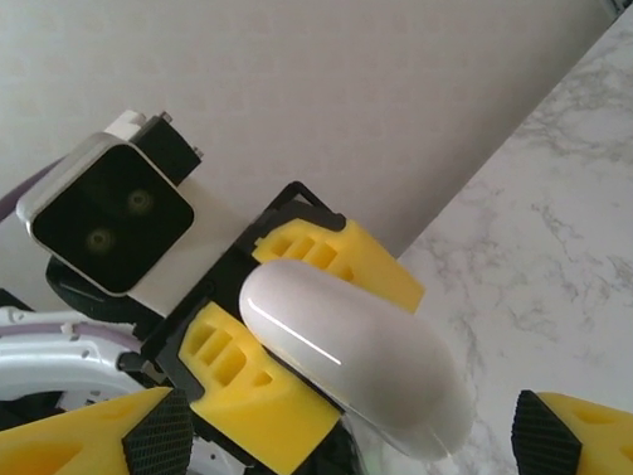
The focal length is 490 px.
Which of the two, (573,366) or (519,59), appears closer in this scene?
(573,366)

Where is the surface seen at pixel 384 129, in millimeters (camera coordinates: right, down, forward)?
(104, -166, 743)

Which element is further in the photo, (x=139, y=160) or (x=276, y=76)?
(x=276, y=76)

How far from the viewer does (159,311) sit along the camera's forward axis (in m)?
0.19

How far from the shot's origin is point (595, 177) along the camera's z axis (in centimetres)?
56.3

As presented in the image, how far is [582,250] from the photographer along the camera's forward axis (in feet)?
1.72

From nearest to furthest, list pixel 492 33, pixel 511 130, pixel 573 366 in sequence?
1. pixel 573 366
2. pixel 492 33
3. pixel 511 130

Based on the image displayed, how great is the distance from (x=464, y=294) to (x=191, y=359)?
0.53 m

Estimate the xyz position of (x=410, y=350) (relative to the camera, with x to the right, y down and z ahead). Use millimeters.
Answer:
(18, 22, 95)

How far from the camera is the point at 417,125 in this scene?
0.75m

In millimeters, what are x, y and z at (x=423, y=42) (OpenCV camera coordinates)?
(157, -286, 700)

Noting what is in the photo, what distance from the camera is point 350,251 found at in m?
0.14

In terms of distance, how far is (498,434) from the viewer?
489 millimetres

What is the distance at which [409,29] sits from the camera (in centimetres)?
68.7

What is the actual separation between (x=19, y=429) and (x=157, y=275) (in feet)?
0.36

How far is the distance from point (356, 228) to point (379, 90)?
2.006ft

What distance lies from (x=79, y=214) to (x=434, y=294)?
56.8cm

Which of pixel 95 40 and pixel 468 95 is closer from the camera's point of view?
pixel 95 40

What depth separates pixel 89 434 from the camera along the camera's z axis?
7.4 cm

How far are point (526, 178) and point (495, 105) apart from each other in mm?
179

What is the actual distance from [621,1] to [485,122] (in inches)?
10.99

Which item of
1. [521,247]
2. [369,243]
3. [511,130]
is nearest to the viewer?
[369,243]

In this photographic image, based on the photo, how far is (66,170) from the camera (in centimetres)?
16.0
